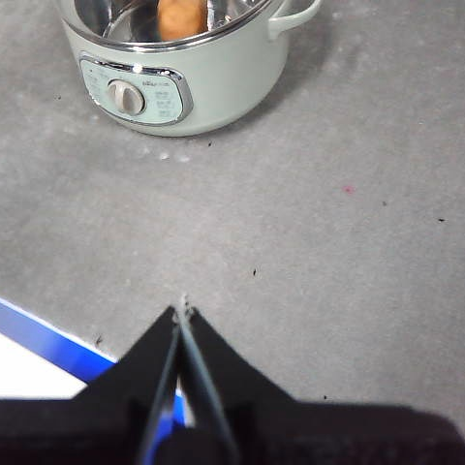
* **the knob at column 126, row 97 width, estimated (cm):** 4.0
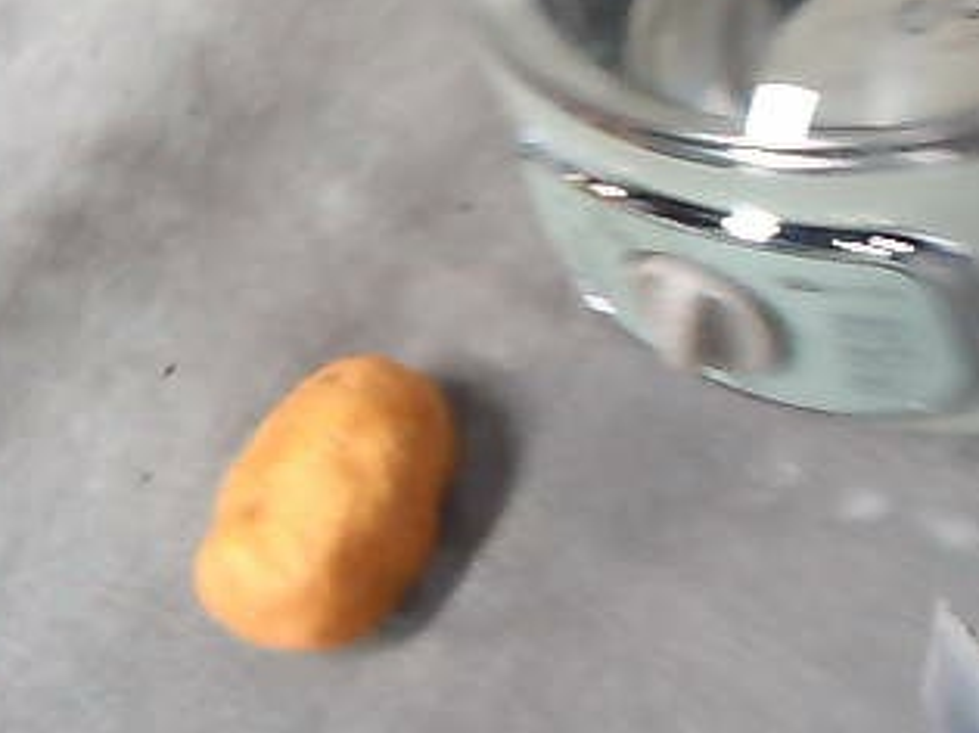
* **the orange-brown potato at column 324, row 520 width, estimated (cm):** 6.2
